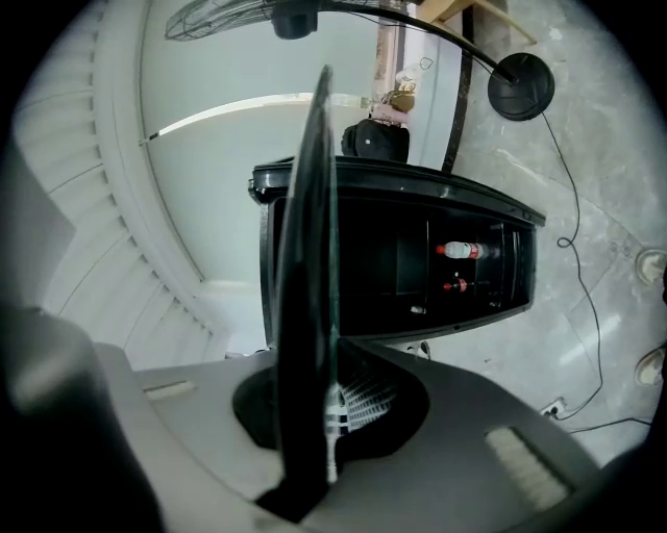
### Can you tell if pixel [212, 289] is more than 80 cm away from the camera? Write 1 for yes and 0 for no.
1

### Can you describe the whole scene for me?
A wide, fisheye view looks down on a room with a pale, shiny floor. An open black cabinet with a couple of bottles inside sits in the middle, with a fan on a round base beyond it and a cable running across the floor. Grey and black parts of the equipment holding the camera fill the bottom of the view.

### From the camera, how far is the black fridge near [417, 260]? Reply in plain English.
Somewhere near 63.4 cm.

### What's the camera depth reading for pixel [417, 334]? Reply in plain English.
It's roughly 35.2 cm from the lens.

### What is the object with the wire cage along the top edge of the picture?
A black standing fan

